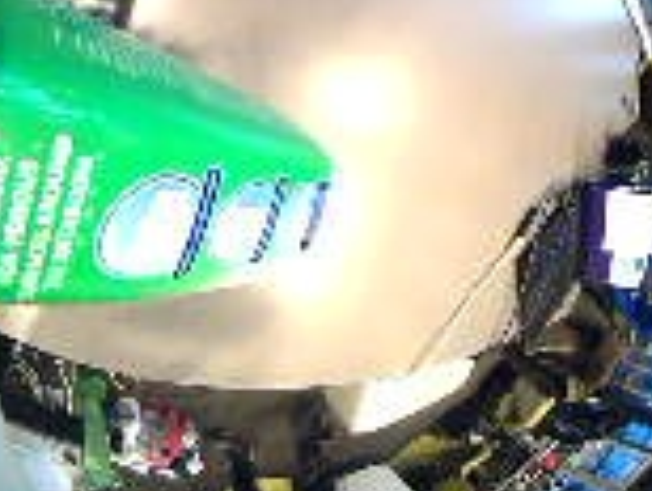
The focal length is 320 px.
the spot at pixel (573, 27) to the spot at pixel (361, 57) straight line (millimeters)	511
the spot at pixel (594, 192) camera distance (millimeters)	557
lens-to-spot at pixel (501, 201) distance (millimeters)	444
the spot at pixel (544, 40) depth value (millimeters)	374
point-to-point distance the spot at pixel (544, 40)–the spot at pixel (501, 201) (millimeters)	267
the spot at pixel (361, 57) vs the spot at pixel (573, 27) nearer	spot at pixel (361, 57)
